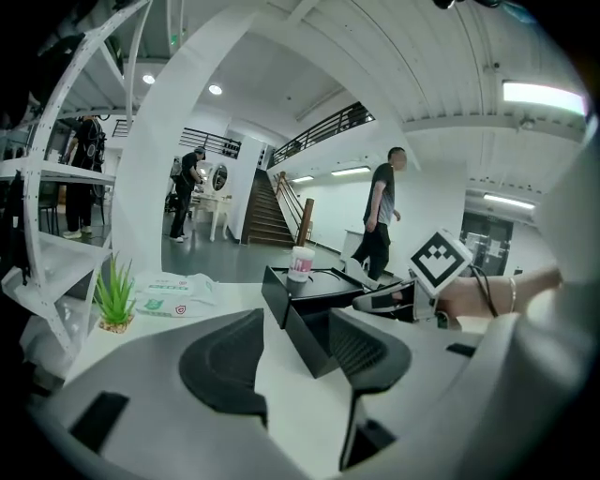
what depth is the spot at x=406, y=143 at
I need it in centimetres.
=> 177.4 cm
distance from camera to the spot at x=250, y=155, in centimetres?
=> 260.2 cm
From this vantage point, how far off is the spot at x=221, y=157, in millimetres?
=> 4416 mm
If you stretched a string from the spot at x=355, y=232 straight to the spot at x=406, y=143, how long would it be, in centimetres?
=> 213.6 cm
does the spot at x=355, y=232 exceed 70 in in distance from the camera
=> yes
